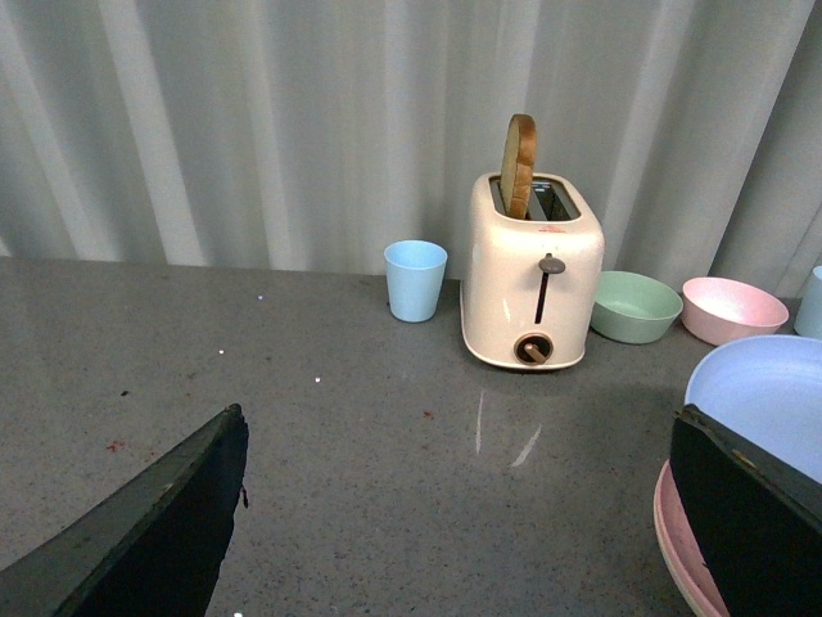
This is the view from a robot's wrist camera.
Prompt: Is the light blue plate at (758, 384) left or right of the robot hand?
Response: right

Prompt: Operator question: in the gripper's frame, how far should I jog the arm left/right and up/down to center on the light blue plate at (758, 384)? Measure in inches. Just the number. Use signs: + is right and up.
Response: [10.0, -6.6]

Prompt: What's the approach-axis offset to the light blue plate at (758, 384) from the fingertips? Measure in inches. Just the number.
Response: 9.0

